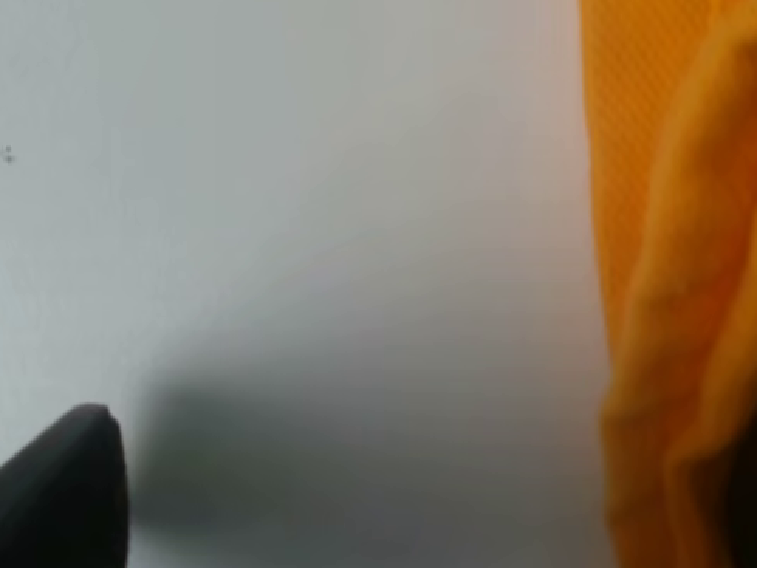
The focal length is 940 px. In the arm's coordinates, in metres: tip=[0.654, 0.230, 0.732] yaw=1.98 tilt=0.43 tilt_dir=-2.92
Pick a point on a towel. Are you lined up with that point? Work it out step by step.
Towel: pixel (754, 143)
Where the gripper would land: (416, 429)
Gap right in the picture ~ 0.039 m
Gap up in the picture ~ 0.037 m
Picture right, in the arm's axes = (cos(yaw), sin(yaw)) = (cos(1.98), sin(1.98)) = (-0.398, 0.917)
Picture up, in the arm's axes = (-sin(yaw), cos(yaw)) = (-0.917, -0.398)
Move = gap right * picture right + gap up * picture up = 0.039 * (-0.398, 0.917) + 0.037 * (-0.917, -0.398) = (-0.049, 0.021) m
Goal = tip + move = (0.654, 0.230) + (-0.049, 0.021) = (0.605, 0.251) m
Length of the move = sqrt((-0.049)**2 + 0.021**2) = 0.053 m
Lined up (within 0.02 m)? 0.053 >= 0.02, so no
